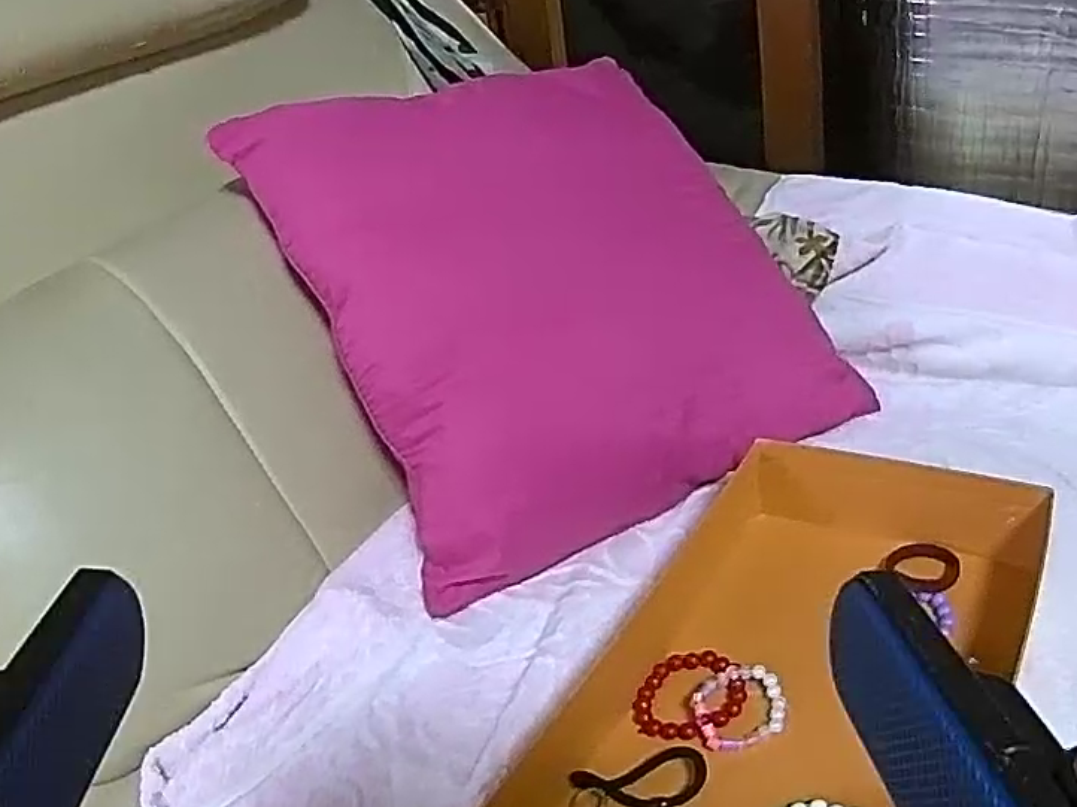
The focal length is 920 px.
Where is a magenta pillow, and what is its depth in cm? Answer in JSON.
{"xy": [567, 336], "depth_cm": 58.4}
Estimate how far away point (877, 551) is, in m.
0.528
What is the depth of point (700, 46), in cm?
108.3
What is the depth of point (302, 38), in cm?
85.7
